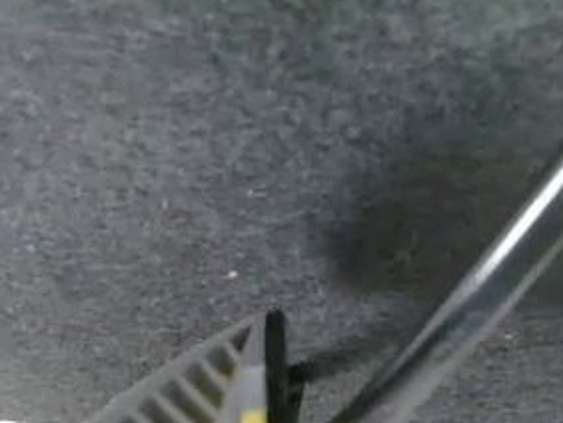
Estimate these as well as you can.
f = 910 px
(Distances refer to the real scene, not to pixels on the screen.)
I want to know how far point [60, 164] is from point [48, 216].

0.5 inches

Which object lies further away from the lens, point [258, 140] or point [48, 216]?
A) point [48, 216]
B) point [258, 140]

A) point [48, 216]

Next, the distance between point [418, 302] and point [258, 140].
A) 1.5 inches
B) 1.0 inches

A) 1.5 inches

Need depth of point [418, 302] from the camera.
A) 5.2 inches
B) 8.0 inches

A) 5.2 inches

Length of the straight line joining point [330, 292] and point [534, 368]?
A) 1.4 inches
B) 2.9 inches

A) 1.4 inches

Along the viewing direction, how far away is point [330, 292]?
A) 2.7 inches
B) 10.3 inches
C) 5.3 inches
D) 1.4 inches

C) 5.3 inches

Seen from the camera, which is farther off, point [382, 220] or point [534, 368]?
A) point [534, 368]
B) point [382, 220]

A) point [534, 368]

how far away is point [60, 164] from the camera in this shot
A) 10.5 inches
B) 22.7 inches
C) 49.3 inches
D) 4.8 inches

D) 4.8 inches

